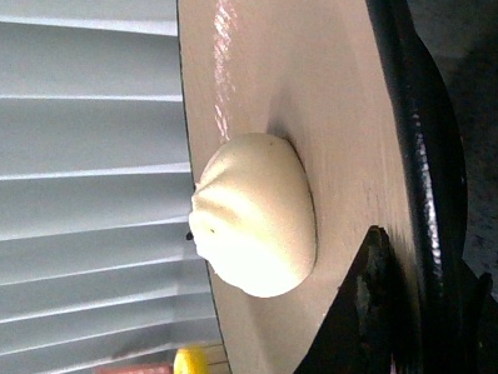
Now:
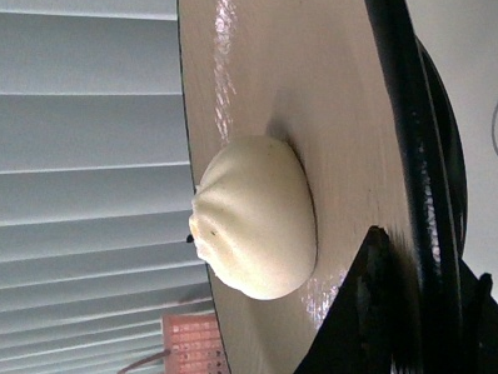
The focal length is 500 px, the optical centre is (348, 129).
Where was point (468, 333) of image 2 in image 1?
on the gripper
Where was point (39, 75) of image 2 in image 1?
out of view
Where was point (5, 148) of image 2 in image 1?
out of view
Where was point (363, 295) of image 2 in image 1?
on the gripper
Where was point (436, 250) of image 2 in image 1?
on the gripper
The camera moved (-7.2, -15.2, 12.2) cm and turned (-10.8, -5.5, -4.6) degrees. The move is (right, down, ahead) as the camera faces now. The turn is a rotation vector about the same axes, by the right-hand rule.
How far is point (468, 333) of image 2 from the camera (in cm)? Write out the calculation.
Match in image 1: it moves with the camera, so can't triangulate
Estimated depth ≈ 7.0 cm
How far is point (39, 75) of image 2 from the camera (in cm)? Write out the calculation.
Match in image 1: out of view, so can't triangulate
Estimated depth ≈ 47.3 cm
